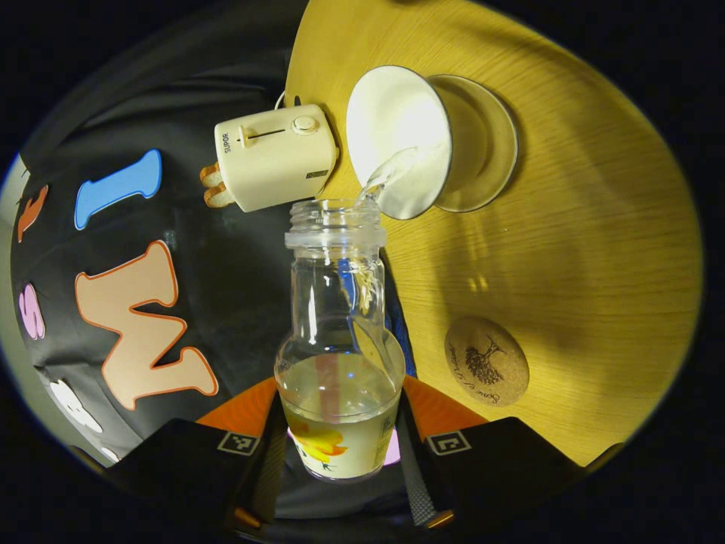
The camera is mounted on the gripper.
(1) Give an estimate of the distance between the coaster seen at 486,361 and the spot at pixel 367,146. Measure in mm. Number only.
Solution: 224
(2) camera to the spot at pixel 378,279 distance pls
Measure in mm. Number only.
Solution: 99
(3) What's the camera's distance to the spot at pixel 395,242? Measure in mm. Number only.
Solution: 285
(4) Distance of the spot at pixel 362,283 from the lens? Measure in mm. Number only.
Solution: 93
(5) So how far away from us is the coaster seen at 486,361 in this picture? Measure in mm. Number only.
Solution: 186
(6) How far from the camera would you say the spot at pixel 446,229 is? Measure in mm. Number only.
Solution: 191
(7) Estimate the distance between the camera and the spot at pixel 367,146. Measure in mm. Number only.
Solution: 154
